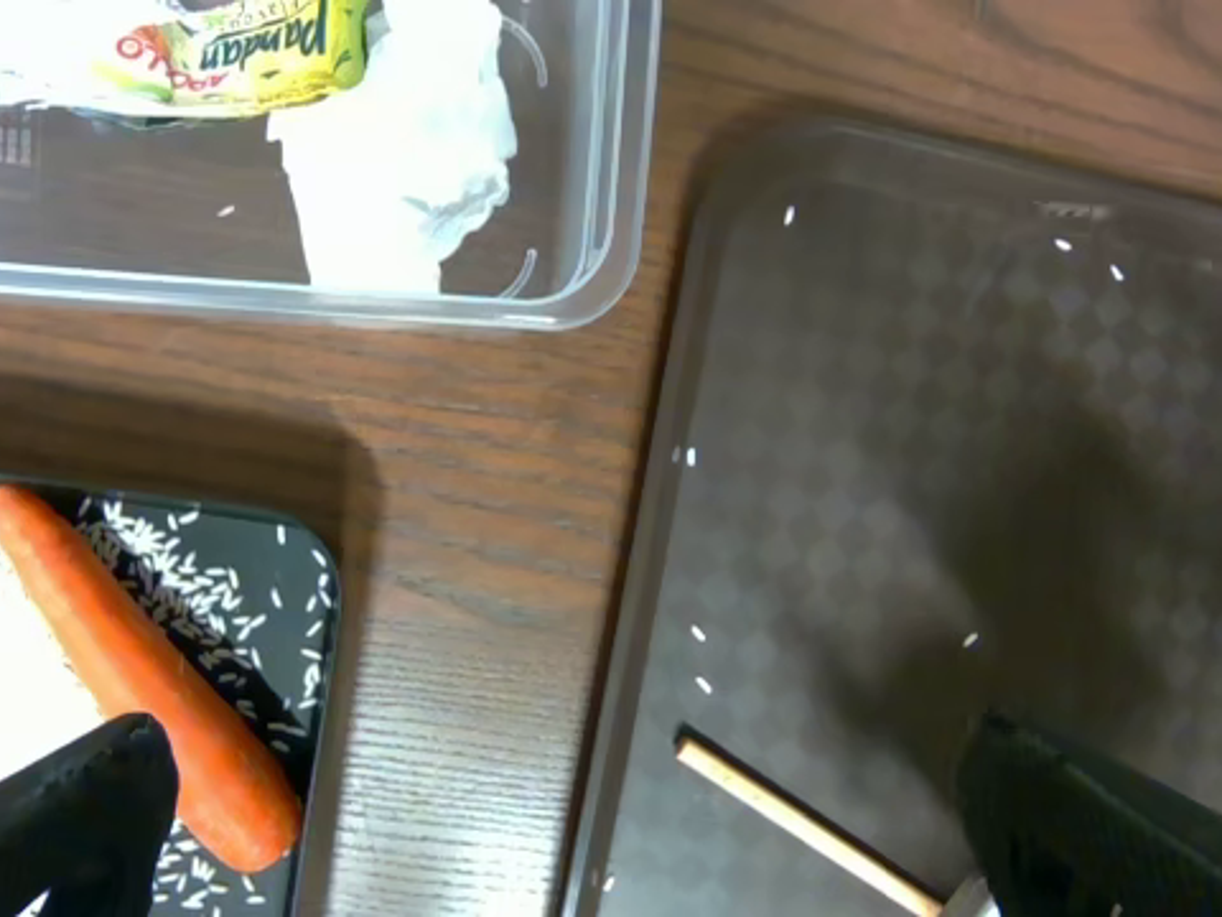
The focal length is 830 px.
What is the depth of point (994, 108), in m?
0.290
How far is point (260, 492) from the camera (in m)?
0.270
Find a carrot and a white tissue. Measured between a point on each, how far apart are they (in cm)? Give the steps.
Carrot: pixel (235, 806), depth ≈ 24.6 cm
White tissue: pixel (398, 149), depth ≈ 24.7 cm
Offset across the image ≈ 20.2 cm
Depth offset = 24.7 − 24.6 = 0.1 cm
Distance = √(offset across the image² + depth offset²) = √(20.2² + 0.1²) = 20.2 cm
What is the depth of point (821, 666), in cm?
28.7
